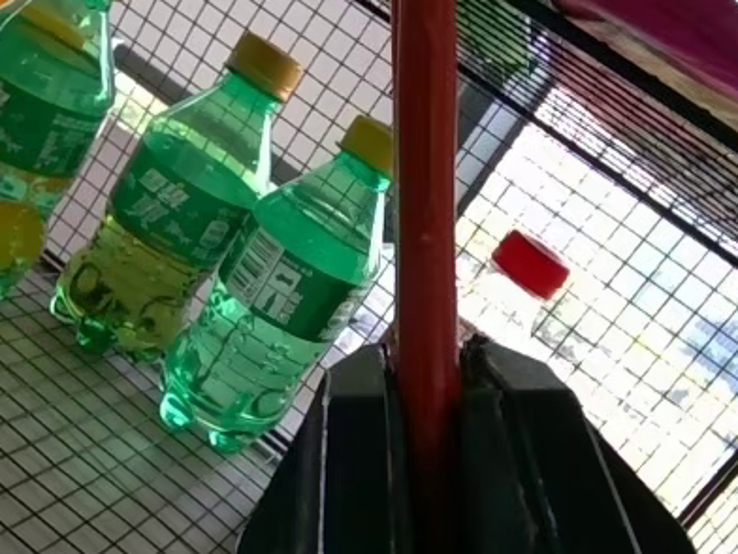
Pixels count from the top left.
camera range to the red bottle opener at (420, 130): 8.5 cm
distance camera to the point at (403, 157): 8.6 cm
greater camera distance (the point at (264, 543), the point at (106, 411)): the point at (106, 411)
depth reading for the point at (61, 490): 25.4 cm
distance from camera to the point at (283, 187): 32.3 cm
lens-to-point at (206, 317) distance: 32.5 cm
